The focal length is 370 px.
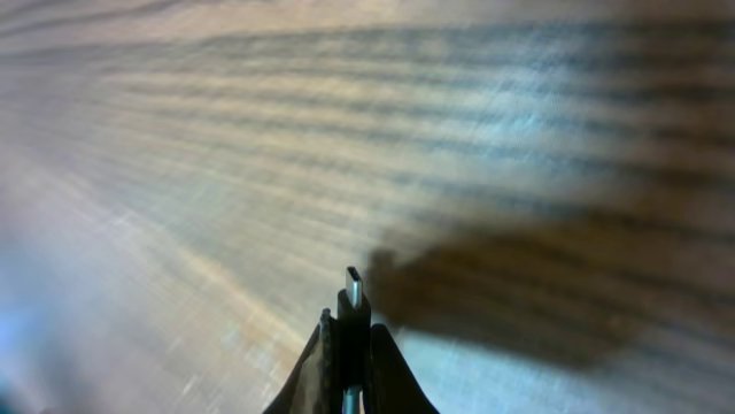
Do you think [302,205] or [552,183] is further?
[302,205]

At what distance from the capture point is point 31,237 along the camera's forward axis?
23.1 centimetres

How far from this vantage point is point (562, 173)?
0.069 meters

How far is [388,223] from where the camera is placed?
92 millimetres

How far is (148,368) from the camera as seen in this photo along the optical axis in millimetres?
202

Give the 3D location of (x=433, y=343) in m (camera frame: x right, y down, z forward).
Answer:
(0.018, 0.036, 0.097)

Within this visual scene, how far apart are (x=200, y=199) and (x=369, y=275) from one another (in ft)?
0.223

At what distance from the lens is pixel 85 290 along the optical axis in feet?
0.699

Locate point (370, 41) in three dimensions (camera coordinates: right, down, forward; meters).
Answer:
(0.001, -0.035, 0.080)

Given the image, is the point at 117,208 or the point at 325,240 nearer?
the point at 325,240

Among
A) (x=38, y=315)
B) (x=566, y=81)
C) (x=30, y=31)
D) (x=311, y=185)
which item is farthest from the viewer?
(x=38, y=315)

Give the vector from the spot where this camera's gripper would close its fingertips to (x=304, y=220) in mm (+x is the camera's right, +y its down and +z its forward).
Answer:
(-17, -31, 12)

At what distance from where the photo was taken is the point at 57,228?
0.205 meters

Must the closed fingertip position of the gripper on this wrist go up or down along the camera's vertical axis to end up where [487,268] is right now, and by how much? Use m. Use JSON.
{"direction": "up", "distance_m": 0.021}

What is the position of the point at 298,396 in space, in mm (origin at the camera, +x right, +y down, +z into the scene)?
(-11, 31, 60)

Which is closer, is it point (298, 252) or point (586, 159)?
point (586, 159)

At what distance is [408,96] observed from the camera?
80 millimetres

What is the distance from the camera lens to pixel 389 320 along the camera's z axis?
0.102 metres

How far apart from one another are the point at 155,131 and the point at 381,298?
0.320ft

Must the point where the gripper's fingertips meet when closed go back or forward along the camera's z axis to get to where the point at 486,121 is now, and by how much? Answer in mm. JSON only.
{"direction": "back", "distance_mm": 22}

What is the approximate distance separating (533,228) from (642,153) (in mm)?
22

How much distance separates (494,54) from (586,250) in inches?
1.62

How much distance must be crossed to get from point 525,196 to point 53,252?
0.264 metres

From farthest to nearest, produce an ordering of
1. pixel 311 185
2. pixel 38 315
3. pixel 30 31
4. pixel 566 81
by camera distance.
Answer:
1. pixel 38 315
2. pixel 30 31
3. pixel 311 185
4. pixel 566 81

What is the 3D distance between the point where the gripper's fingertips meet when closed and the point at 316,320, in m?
0.027

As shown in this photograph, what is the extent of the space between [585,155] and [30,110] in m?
0.229

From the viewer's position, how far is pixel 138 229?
0.519ft
